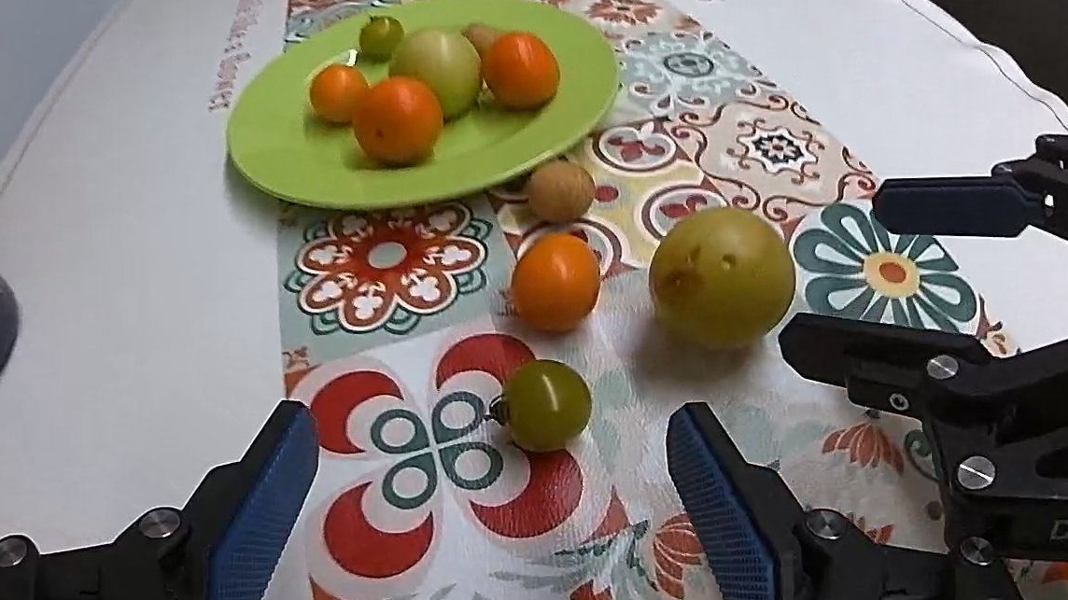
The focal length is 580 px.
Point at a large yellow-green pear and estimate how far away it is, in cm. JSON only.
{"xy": [723, 277], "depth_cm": 16.1}
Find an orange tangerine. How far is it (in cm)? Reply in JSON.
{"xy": [555, 282], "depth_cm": 18.9}
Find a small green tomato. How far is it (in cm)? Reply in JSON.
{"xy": [547, 403], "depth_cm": 16.2}
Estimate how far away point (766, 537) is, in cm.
7.1
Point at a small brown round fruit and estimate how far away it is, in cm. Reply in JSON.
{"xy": [561, 191], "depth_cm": 22.6}
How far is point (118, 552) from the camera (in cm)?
6.5
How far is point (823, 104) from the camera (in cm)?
28.8
